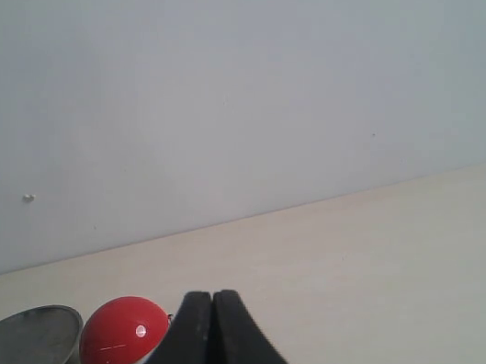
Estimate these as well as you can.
Give me the in-plane correction for aiming the gripper at the red button near 123,334.
Answer:
Jog 7.8 cm to the left and 19.8 cm down.
Depth estimate for the red button near 123,334, please.
Answer:
Depth: 42.9 cm.
